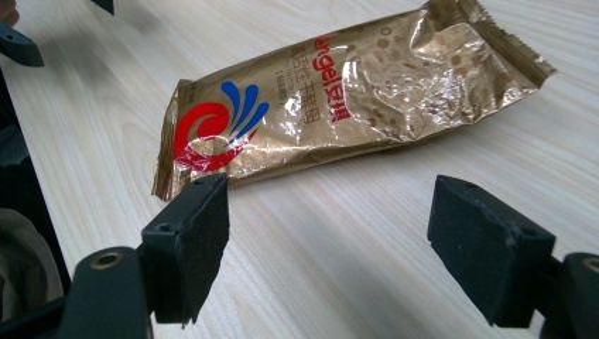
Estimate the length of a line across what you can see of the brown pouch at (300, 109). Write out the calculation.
True size ≈ 18.9 cm
Endpoints: (160, 155), (519, 40)
Size in pixels = √((519 − 160)² + (155 − 40)²) = 377 px
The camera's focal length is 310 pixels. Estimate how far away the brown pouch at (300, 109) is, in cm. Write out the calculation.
Depth = focal length × true size ÷ size in pixels = 310 × 18.9 ÷ 377 = 15.5 cm
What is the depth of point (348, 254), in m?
0.14
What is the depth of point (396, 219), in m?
0.14
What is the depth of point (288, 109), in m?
0.16
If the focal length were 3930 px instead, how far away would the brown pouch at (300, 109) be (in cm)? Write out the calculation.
Depth = focal length × true size ÷ size in pixels = 3930 × 18.9 ÷ 377 = 197.0 cm
